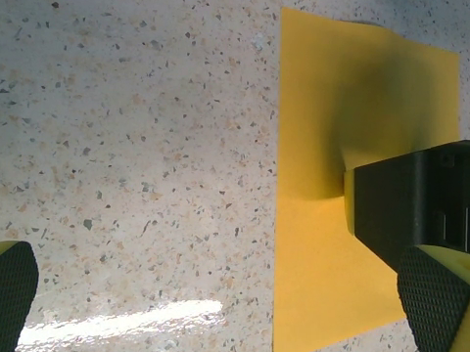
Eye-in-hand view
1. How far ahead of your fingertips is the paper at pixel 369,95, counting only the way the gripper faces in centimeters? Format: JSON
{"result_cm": 15.9}
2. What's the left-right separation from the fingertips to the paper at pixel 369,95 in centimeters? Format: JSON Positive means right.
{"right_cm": 9.7}
